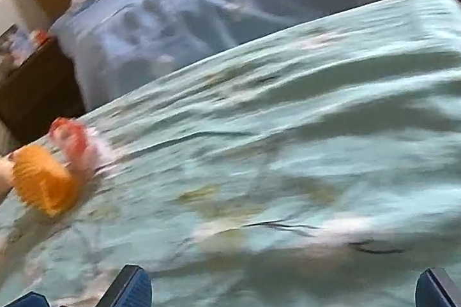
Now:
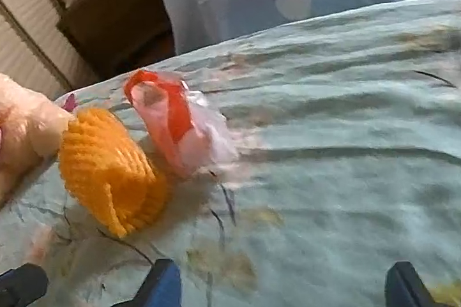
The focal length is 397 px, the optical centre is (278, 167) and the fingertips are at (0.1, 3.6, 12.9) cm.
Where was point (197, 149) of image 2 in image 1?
[91, 158]
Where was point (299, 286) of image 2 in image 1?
[138, 208]
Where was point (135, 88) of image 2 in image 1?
[56, 130]
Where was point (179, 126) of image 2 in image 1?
[81, 147]
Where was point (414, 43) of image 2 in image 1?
[211, 79]
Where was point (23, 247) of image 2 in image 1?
out of view
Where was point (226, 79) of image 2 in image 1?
[113, 122]
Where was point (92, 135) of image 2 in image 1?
[32, 157]
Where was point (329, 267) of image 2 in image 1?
[151, 196]
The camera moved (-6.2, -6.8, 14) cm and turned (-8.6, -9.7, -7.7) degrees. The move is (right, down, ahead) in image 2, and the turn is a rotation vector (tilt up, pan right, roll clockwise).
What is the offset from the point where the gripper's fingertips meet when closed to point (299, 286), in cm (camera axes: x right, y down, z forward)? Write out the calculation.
Same point in image 1: (138, 208)
Lens distortion: small
Corrected for the turn = (138, 208) rotated by (8.6, 9.7, 7.7) degrees = (210, 134)
Shift in y = 134 - 286 = -152 px
Pixels from centre = 134 - 167 = -33 px
Depth = (focal length × move down - pixels from centre × move ahead) / shift = (397 × (-6.8) - (-33) × 14) / (-152) = (-2699.6 - (-462)) / (-152) = -2237.6 / (-152) = 14.7 cm
Right of the camera = (x - centre x) × depth / focal length = (299 - 278) × 14.7 / 397 = 0.8 cm
Down from the camera = (y - centre y) × depth / focal length = (286 - 167) × 14.7 / 397 = 4.4 cm
Offset = (right, down, depth) - fingertips = (0.8, 4.4, 14.7) - (0.1, 3.6, 12.9) = (0.7, 0.8, 1.8) cm
Would the fingertips close on that exact spot? maybe
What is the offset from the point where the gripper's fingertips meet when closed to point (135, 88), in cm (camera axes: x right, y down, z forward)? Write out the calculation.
Same point in image 1: (56, 130)
Lens distortion: too large to triangulate
Depth by eye ≈ 24.0 cm
Right of the camera ≈ -9.2 cm
Down from the camera ≈ -5.1 cm
Offset = (right, down, depth) - fingertips = (-9.2, -5.1, 24.0) - (0.1, 3.6, 12.9) = (-9.3, -8.7, 11.1) cm
Would the fingertips close on that exact spot? no
